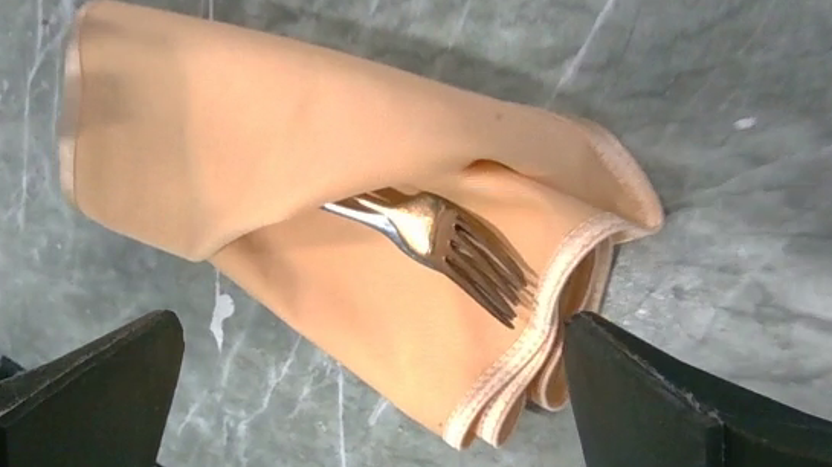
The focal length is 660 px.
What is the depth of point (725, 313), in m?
0.187
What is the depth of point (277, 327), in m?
0.305
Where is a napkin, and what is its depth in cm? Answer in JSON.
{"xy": [229, 125], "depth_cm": 25.0}
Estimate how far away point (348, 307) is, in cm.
24.6
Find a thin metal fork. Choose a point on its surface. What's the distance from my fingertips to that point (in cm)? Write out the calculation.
Where the fingertips would meet: at (371, 324), depth ≈ 14.9 cm
Thin metal fork: at (440, 235), depth ≈ 20.4 cm
Forward = object depth - fingertip depth = 20.4 - 14.9 = 5.5 cm
Right of the fingertips ≈ 1.9 cm
Down from the fingertips ≈ -2.0 cm
Distance = √(forward² + right² + down²) = √(5.5² + 1.9² + (-2.0)²) = 6.2 cm
